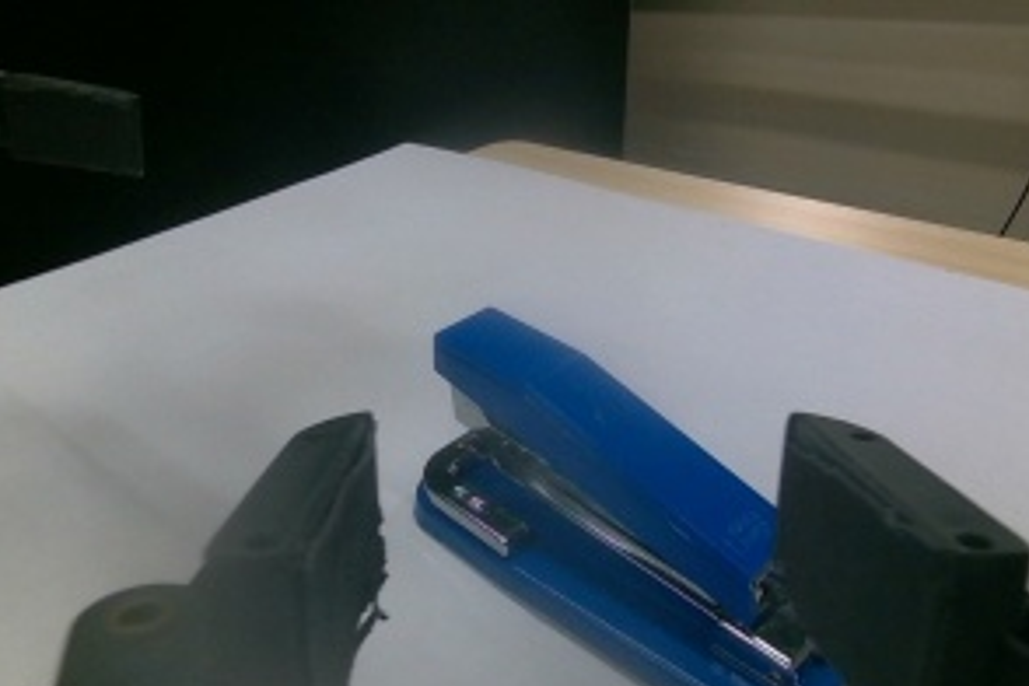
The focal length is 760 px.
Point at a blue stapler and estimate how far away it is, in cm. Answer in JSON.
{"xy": [579, 498], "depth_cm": 20.4}
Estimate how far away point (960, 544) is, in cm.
6.8
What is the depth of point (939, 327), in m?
0.300
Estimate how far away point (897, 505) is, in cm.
7.5
